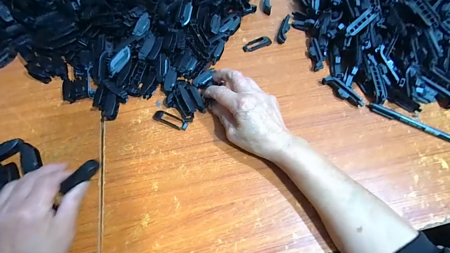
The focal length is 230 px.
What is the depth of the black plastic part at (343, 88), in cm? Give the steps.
Opposite edges: (325, 77), (364, 105)
Actual span ≈ 8.1 cm
Apparent span = √((364 - 325)² + (105 - 77)²) = 48 px
Depth = focal length × actual span / apparent span = 230 × 8.1 / 48 = 38.8 cm
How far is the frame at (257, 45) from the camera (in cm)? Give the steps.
Opposite edges: (242, 49), (270, 39)
Actual span ≈ 5.7 cm
Apparent span = √((270 - 242)² + (49 - 39)²) = 30 px
Depth = focal length × actual span / apparent span = 230 × 5.7 / 30 = 43.7 cm
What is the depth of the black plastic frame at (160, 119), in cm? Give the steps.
Opposite edges: (154, 113), (187, 127)
Actual span ≈ 5.6 cm
Apparent span = √((187 - 154)² + (127 - 113)²) = 36 px
Depth = focal length × actual span / apparent span = 230 × 5.6 / 36 = 35.8 cm
